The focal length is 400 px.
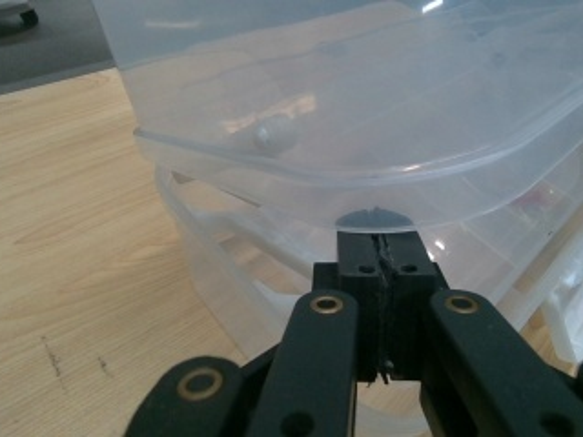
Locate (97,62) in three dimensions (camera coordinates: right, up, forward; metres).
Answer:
(-0.693, 0.562, 1.493)

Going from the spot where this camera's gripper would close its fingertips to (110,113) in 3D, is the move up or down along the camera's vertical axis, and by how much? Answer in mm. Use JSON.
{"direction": "up", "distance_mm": 108}

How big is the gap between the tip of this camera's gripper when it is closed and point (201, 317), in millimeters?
183

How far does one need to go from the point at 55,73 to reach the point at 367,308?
1.65 m

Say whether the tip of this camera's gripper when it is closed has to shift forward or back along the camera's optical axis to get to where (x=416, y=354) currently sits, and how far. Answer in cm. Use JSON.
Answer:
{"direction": "back", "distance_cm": 3.2}

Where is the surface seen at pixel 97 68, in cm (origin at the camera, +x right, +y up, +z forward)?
(-68.1, 53.2, 146.6)

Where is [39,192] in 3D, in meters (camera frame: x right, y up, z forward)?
(-0.193, 0.020, 0.324)

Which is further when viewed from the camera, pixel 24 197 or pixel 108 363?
pixel 24 197

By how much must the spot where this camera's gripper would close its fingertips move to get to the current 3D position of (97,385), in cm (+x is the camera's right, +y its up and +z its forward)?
(-13.0, -8.7, 12.3)

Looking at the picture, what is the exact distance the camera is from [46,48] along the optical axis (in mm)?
1521

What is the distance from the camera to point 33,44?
4.996 ft

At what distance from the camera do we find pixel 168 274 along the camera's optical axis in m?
0.28

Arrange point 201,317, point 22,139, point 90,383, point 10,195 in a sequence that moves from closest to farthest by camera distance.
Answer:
point 90,383 < point 201,317 < point 10,195 < point 22,139

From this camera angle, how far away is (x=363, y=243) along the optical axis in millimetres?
95

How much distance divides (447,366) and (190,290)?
237 mm

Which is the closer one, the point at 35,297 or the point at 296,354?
the point at 296,354

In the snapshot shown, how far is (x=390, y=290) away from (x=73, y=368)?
0.23m

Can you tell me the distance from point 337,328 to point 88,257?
0.27 meters

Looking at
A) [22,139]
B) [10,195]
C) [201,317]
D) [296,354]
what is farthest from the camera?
[22,139]

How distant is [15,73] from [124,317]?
1500 mm

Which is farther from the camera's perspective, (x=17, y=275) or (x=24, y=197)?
(x=24, y=197)

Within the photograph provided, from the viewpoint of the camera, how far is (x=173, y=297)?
27.4 centimetres

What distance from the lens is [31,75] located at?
4.619ft

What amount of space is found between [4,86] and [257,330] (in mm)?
1517

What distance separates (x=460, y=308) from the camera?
0.07 metres

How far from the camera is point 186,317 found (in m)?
0.27

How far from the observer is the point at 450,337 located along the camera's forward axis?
6.2 centimetres
